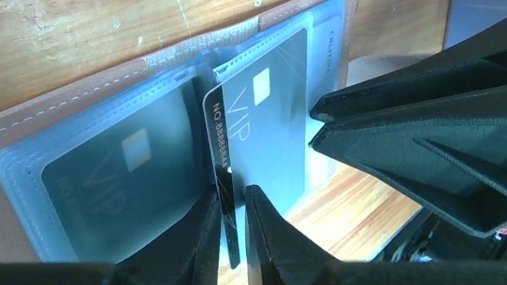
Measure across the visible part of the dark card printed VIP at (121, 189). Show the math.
Physical span ≈ 4.8 cm
Edge pixels: (63, 225), (202, 141)
Apparent span = √((202 − 63)² + (225 − 141)²) = 162 px
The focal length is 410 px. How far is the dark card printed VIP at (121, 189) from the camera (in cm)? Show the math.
Distance = focal length × physical span / apparent span = 410 × 4.8 / 162 = 12.1 cm
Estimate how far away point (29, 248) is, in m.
0.114
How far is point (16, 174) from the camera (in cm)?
9.3
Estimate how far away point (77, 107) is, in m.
0.105
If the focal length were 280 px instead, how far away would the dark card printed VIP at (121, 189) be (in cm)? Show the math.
Distance = focal length × physical span / apparent span = 280 × 4.8 / 162 = 8.3 cm
